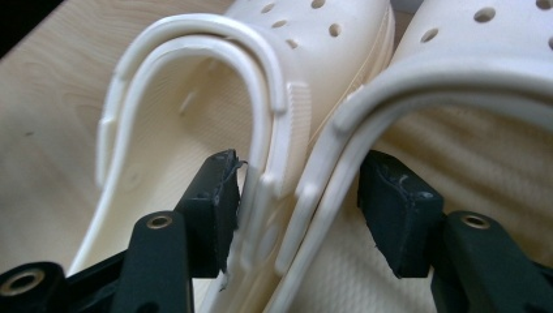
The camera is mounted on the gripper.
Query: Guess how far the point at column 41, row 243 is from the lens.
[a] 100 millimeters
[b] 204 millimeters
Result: [b]
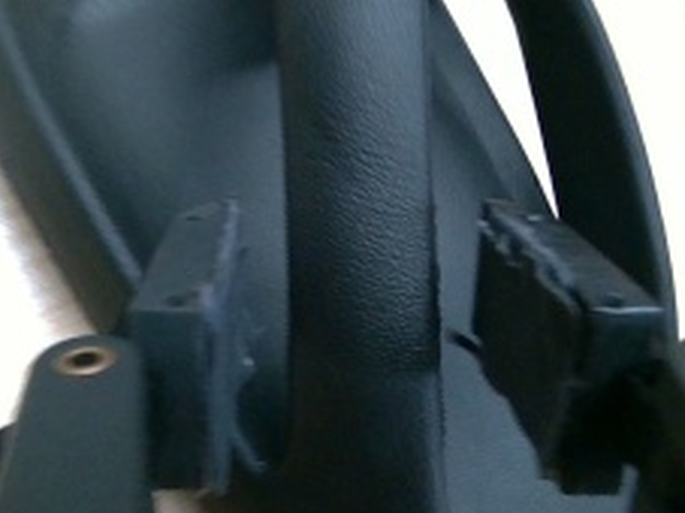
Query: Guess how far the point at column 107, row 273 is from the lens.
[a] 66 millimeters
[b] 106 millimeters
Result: [b]
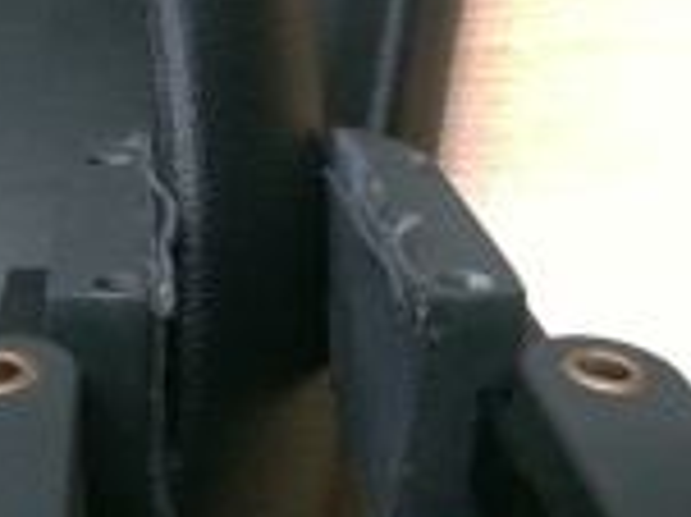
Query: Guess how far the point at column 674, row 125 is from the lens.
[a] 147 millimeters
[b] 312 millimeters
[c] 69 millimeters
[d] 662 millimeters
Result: [a]
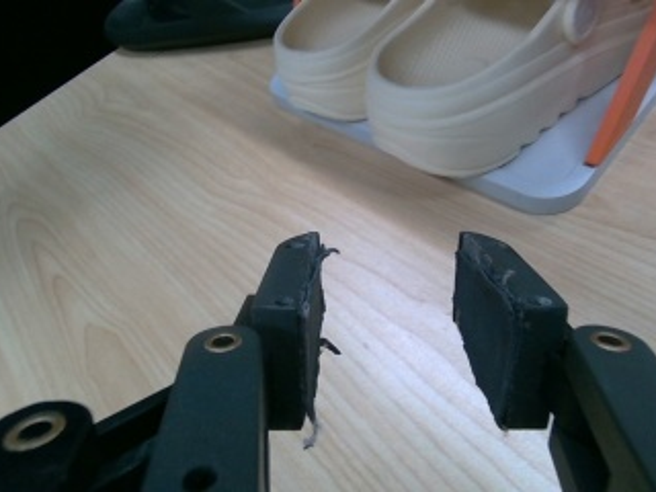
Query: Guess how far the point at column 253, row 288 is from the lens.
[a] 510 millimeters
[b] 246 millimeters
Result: [b]
